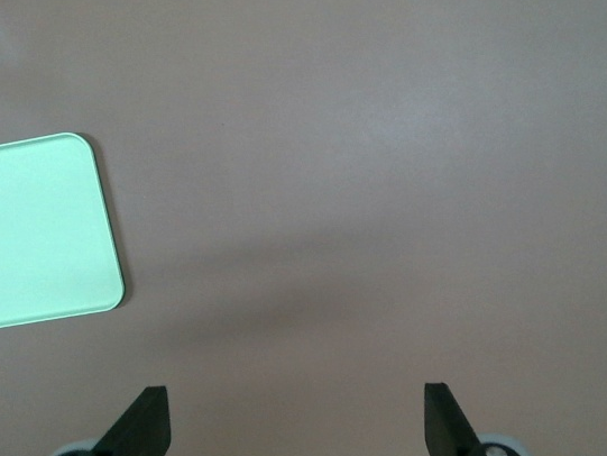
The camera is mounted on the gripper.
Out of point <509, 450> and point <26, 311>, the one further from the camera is point <26, 311>.
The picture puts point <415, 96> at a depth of 59.2 centimetres.
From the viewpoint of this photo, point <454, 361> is 63.0 centimetres away.
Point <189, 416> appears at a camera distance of 68.0 centimetres.
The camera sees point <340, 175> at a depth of 61.5 centimetres.
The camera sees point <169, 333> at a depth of 66.7 centimetres.
